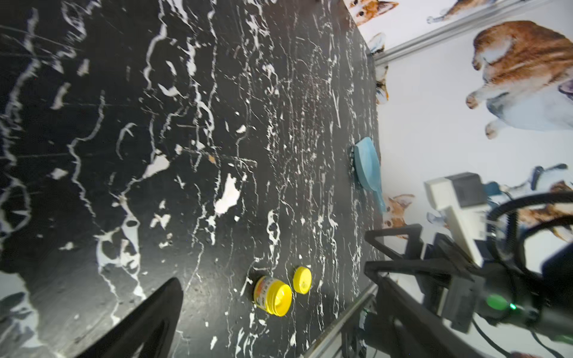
Question: In the end effector's frame, what displacement reaches the paint jar at x=273, y=292, in millimeters? No need to be exact. Spell it out.
Answer: Eight millimetres to the left, then one hundred sixteen millimetres down, then seventy-seven millimetres forward

Question: The tiny round yellow lid at x=303, y=276, left of the hand or right of it?
Answer: Right

Question: would 300 millimetres of forward travel leave the gripper short of the tiny round yellow lid at x=303, y=276
Write 1 for yes and 0 for no.
Answer: 0

